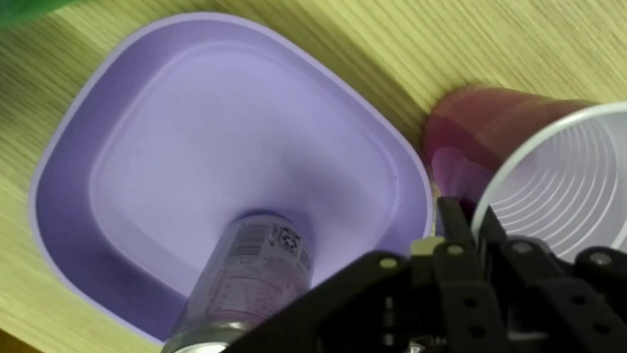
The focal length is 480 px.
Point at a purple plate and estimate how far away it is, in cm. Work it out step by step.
Location: (241, 117)
Edge pixels: (32, 230), (369, 104)
Size in pixels = sqrt((369 - 32)**2 + (230 - 104)**2) = 360 px
Real size ~ 18.0 cm
Distance from the camera = focal length * real size / size in pixels = 480 * 18.0 / 360 = 24.0 cm
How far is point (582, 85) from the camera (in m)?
0.26
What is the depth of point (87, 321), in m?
0.30
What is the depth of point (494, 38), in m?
0.25
